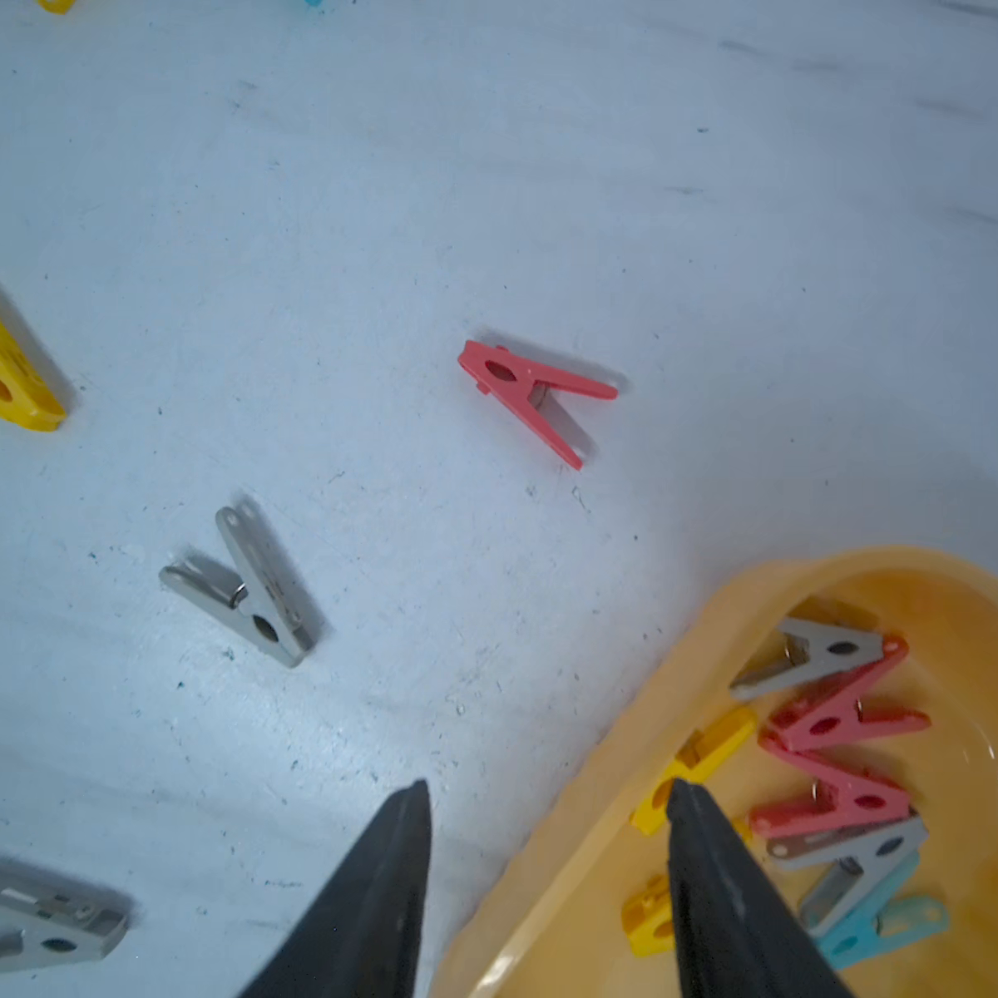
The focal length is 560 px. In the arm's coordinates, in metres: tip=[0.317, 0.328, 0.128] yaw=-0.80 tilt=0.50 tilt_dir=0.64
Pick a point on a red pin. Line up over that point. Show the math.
Red pin: pixel (512, 379)
Spot straight below the gripper: (533, 655)
Gap right in the image ≈ -0.009 m
Gap up in the image ≈ 0.094 m
Image right, in the arm's axes = (cos(yaw), sin(yaw)) = (cos(-0.80), sin(-0.80)) = (0.697, -0.717)
Image up, in the arm's axes = (-sin(yaw), cos(yaw)) = (0.717, 0.697)
Move = gap right × image right + gap up × image up = -0.009 × (0.697, -0.717) + 0.094 × (0.717, 0.697) = (0.061, 0.072) m
Goal = tip + move = (0.317, 0.328) + (0.061, 0.072) = (0.378, 0.400) m
Distance to move = √(0.061² + 0.072²) = 0.094 m
Lined up to begin with (within 0.02 m)? 0.094 ≥ 0.02, so no
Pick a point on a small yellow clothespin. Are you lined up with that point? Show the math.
Small yellow clothespin: pixel (712, 743)
Spot straight below the gripper: (533, 655)
Gap right in the image ≈ 0.063 m
Gap up in the image ≈ -0.025 m
Image right, in the arm's axes = (cos(yaw), sin(yaw)) = (cos(-0.80), sin(-0.80)) = (0.697, -0.717)
Image up, in the arm's axes = (-sin(yaw), cos(yaw)) = (0.717, 0.697)
Move = gap right × image right + gap up × image up = 0.063 × (0.697, -0.717) + (-0.025) × (0.717, 0.697) = (0.026, -0.063) m
Goal = tip + move = (0.317, 0.328) + (0.026, -0.063) = (0.343, 0.265) m
Distance to move = √(0.026² + (-0.063)²) = 0.068 m
Lined up (within 0.02 m)? 0.068 ≥ 0.02, so no
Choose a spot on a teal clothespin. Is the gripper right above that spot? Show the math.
Teal clothespin: pixel (889, 923)
Spot straight below the gripper: (533, 655)
Gap right in the image ≈ 0.134 m
Gap up in the image ≈ -0.091 m
Image right, in the arm's axes = (cos(yaw), sin(yaw)) = (cos(-0.80), sin(-0.80)) = (0.697, -0.717)
Image up, in the arm's axes = (-sin(yaw), cos(yaw)) = (0.717, 0.697)
Move = gap right × image right + gap up × image up = 0.134 × (0.697, -0.717) + (-0.091) × (0.717, 0.697) = (0.028, -0.160) m
Goal = tip + move = (0.317, 0.328) + (0.028, -0.160) = (0.345, 0.168) m
Distance to move = √(0.028² + (-0.160)²) = 0.162 m
Lined up (within 0.02 m)? 0.162 ≥ 0.02, so no
